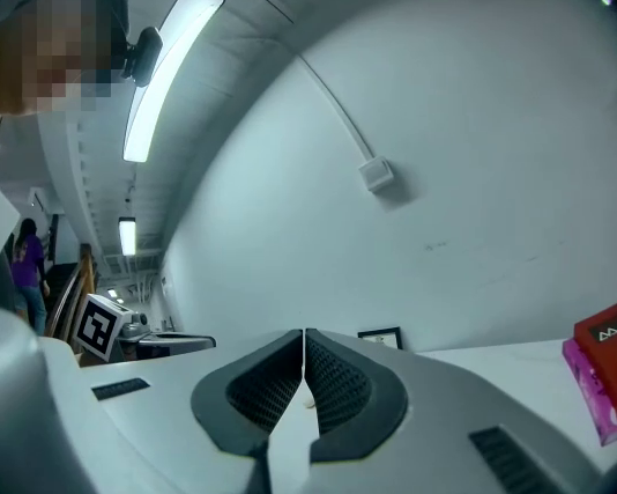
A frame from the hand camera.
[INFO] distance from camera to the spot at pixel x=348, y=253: 60.3 cm
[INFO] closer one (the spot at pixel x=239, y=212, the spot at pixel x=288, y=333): The spot at pixel x=288, y=333
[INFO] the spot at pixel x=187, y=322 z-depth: 192.8 cm
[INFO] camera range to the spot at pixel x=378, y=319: 54.8 cm
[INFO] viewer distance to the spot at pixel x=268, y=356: 7.6 cm
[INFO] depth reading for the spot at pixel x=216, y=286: 124.2 cm
